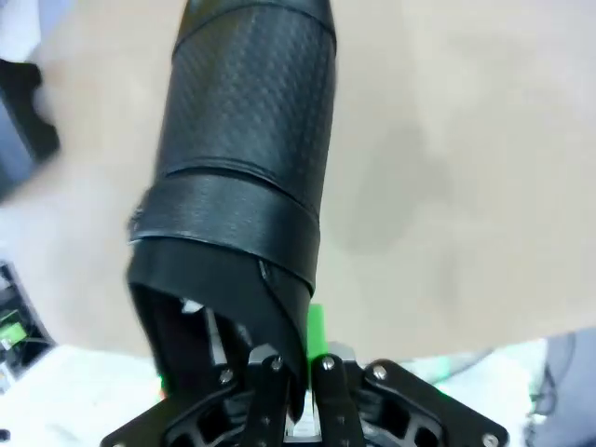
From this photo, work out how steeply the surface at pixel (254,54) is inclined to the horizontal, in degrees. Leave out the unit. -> 39
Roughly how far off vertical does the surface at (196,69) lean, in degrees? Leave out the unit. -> 61
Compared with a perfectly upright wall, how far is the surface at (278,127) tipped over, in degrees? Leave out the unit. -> 35
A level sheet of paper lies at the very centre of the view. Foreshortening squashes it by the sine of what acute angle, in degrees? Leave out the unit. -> 62
